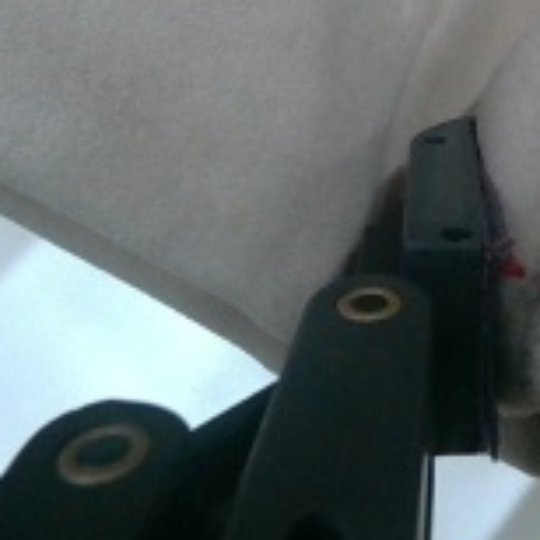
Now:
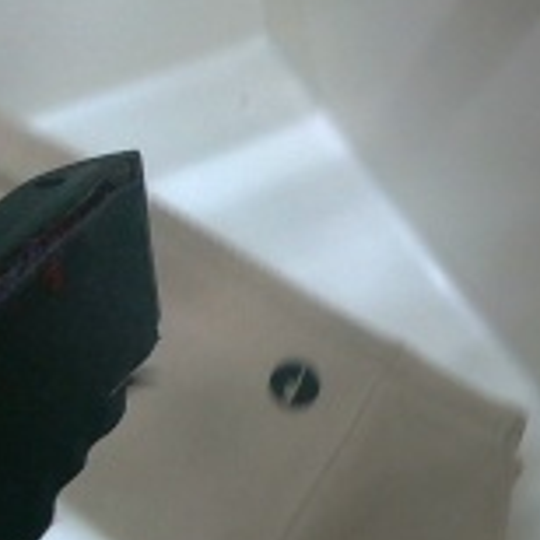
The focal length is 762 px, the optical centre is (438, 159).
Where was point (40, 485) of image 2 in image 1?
on the gripper
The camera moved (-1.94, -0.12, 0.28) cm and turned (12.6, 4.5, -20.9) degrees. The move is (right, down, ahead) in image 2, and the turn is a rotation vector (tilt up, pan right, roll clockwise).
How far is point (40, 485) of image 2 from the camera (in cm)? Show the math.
Same point in image 1: it moves with the camera, so can't triangulate
Estimated depth ≈ 6.2 cm
